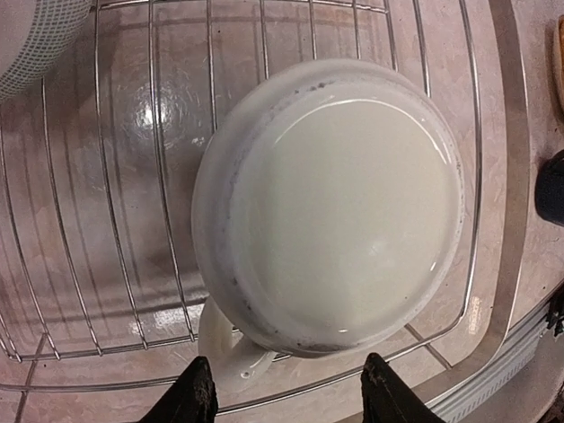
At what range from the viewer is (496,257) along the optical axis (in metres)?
0.295

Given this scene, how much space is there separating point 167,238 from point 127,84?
0.313 feet

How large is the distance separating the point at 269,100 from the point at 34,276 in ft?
0.618

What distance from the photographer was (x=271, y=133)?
80 millimetres

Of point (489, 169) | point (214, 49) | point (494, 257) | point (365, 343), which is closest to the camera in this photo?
point (365, 343)

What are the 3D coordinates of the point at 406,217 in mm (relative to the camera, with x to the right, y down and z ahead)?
(41, 2, 99)

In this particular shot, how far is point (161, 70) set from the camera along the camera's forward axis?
0.540ft

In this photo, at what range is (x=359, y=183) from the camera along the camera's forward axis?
9.1 centimetres

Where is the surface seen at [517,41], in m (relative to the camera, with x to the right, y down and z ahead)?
(0.112, -0.081, 0.107)

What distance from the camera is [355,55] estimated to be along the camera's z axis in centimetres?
20.1

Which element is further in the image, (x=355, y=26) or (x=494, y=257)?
(x=494, y=257)

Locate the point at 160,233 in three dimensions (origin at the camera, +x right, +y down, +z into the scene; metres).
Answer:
(-0.073, 0.013, 0.182)

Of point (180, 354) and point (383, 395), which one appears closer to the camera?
point (383, 395)

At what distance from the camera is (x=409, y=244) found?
101 mm

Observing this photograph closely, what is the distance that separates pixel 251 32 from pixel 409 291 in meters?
0.170

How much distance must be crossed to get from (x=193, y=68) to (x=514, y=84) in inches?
6.89

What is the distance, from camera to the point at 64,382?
174mm

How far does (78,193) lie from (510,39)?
0.813 feet

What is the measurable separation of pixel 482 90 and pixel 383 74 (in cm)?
24.1

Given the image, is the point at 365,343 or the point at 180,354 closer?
the point at 365,343

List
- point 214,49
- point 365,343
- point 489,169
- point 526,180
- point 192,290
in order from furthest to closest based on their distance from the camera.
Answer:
point 489,169, point 192,290, point 214,49, point 526,180, point 365,343

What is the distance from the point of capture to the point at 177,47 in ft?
0.541

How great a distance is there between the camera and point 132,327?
0.608ft
